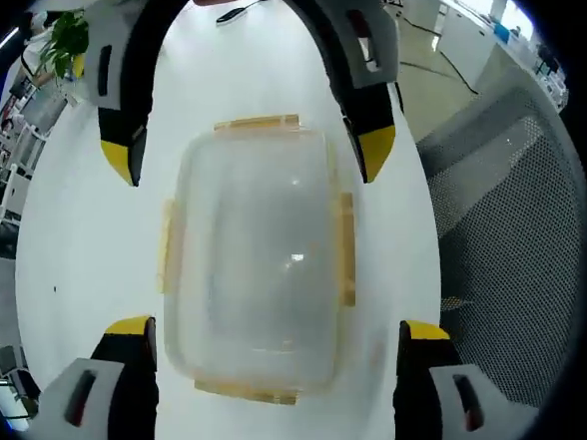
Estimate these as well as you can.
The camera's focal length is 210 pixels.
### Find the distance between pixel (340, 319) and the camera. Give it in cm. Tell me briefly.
Roughly 16.5 cm from the viewpoint.

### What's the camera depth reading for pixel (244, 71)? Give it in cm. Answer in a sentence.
I'd estimate 26.6 cm.

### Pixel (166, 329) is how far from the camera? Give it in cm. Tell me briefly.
About 17.0 cm.

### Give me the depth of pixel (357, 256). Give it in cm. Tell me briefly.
Looks like 18.0 cm.

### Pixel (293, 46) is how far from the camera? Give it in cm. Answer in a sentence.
Its depth is about 28.1 cm.

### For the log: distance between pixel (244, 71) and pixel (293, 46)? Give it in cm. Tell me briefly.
10.8 cm or so.

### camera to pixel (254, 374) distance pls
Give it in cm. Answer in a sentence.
It's roughly 15.4 cm from the lens.

